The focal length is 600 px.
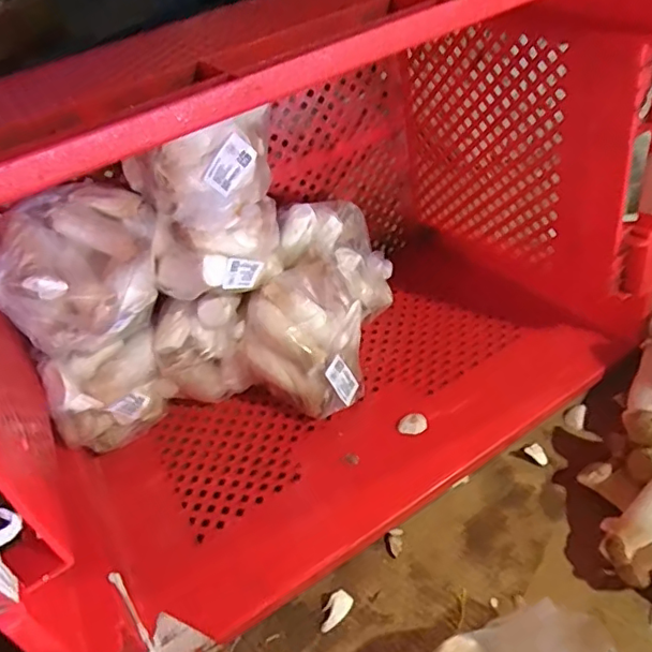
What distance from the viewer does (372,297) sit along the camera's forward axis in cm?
70.6

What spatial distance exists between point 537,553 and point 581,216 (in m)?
0.319

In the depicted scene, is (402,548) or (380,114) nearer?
(402,548)

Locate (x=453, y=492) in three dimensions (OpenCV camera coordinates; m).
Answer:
(0.122, 0.160, 0.584)

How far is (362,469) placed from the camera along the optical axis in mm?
592

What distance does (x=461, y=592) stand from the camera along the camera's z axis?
0.524 m

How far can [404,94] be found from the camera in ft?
2.262

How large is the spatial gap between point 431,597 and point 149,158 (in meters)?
0.443

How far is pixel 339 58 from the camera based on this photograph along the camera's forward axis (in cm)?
30.1

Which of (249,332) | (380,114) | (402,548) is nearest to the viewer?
(402,548)

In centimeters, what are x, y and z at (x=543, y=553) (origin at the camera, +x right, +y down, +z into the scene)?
(19.1, 20.0, 53.9)

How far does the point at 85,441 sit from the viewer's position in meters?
0.580

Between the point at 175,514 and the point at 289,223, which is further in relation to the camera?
the point at 289,223

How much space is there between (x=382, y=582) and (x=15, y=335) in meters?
0.385

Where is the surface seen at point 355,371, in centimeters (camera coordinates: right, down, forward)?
(3.2, 4.9, 64.8)

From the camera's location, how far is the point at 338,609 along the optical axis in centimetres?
51.8

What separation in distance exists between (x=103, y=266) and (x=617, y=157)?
46.2cm

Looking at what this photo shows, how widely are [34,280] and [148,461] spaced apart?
242 millimetres

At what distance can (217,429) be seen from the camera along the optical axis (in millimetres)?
651

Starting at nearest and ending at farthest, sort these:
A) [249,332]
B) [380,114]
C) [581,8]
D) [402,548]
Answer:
[581,8] < [402,548] < [249,332] < [380,114]

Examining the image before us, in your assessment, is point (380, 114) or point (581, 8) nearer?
point (581, 8)

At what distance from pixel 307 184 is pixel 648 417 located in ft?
1.399

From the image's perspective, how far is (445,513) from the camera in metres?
0.570
